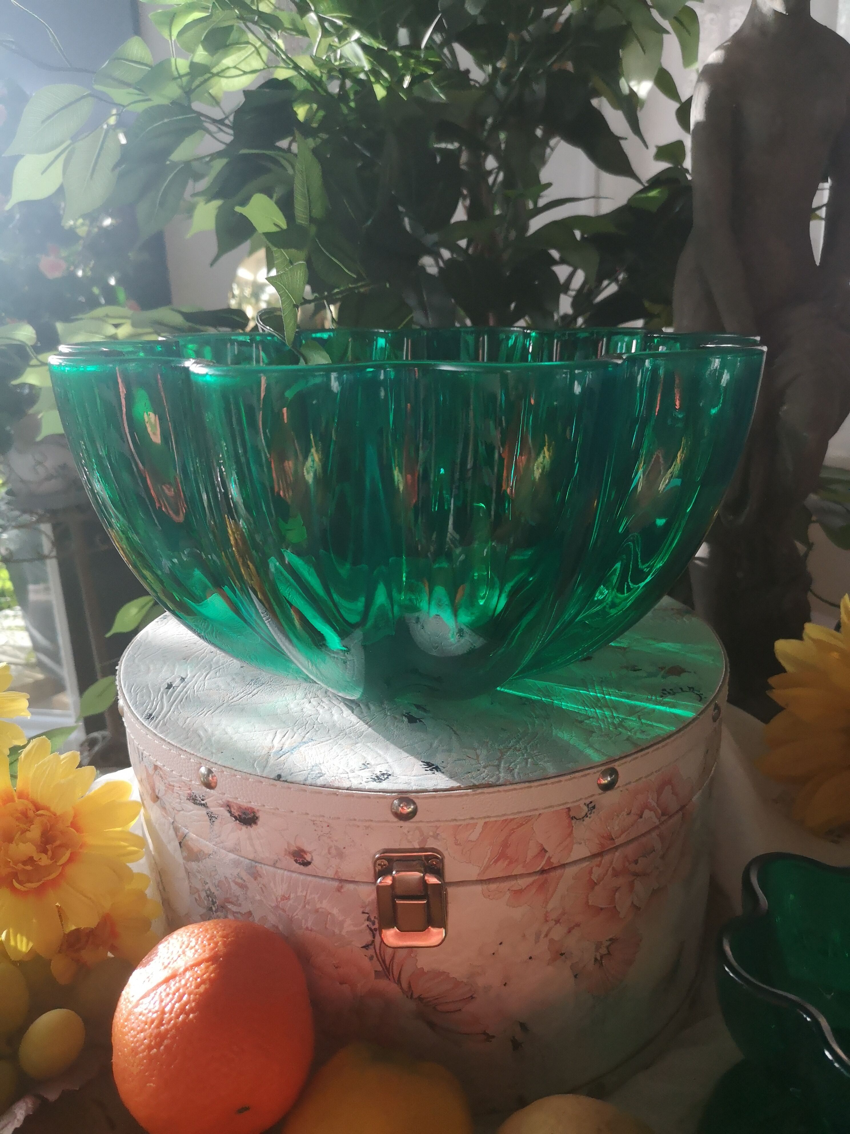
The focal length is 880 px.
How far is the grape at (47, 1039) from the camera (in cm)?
35.2
